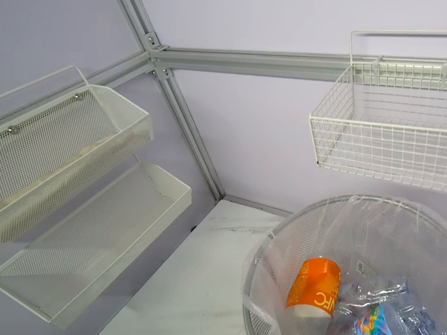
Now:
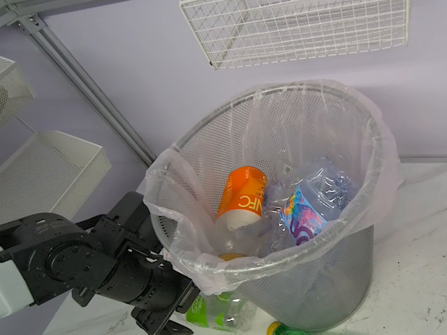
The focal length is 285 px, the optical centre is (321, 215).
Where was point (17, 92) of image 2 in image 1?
[140, 133]
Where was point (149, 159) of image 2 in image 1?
[218, 194]
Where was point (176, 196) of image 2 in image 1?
[263, 285]
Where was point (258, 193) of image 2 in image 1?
[333, 292]
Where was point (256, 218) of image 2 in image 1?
[326, 316]
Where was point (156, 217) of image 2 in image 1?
[248, 312]
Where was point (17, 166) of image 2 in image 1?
[117, 188]
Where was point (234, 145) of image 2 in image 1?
[319, 236]
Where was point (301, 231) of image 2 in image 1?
out of view
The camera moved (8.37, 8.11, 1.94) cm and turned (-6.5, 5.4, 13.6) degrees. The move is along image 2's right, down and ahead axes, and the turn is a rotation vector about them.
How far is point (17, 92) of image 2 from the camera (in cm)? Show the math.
In image 1: (140, 133)
Lens distortion: small, but non-square pixels can throw off triangulation
Estimated depth ≈ 46.7 cm
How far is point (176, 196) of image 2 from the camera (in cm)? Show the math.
In image 1: (263, 285)
Lens distortion: small, but non-square pixels can throw off triangulation
Estimated depth ≈ 34.1 cm
